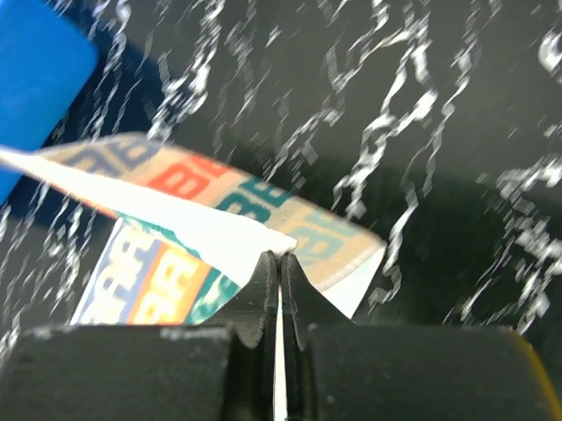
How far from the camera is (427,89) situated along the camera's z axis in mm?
283

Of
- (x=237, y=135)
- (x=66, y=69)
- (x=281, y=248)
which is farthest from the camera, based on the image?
(x=66, y=69)

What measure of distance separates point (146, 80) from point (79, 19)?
16.8cm

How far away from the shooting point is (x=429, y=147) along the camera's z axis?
0.899 feet

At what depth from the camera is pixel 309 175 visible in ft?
1.01

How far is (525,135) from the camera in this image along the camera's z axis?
250mm

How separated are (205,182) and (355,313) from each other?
152 mm

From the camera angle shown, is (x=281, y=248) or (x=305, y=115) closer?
(x=281, y=248)

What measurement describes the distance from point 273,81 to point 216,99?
6.2 centimetres

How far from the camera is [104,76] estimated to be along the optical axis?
434mm

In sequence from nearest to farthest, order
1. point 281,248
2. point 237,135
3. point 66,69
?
1. point 281,248
2. point 237,135
3. point 66,69

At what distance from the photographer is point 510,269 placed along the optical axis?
0.24 m

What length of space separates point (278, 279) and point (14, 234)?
46.0cm

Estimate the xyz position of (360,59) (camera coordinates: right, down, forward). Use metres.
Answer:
(0.067, -0.127, 0.310)

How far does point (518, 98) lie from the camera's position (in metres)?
0.26

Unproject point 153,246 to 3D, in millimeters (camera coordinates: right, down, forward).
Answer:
(-123, 35, 358)

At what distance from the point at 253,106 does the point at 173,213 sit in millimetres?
209

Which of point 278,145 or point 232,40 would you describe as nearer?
point 278,145

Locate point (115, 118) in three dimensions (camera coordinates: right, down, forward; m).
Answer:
(-0.186, -0.103, 0.414)

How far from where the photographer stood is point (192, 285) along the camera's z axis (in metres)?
0.33

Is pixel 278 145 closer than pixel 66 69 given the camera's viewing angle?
Yes

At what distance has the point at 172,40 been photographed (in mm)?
402

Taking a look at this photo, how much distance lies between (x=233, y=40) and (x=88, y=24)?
229 millimetres
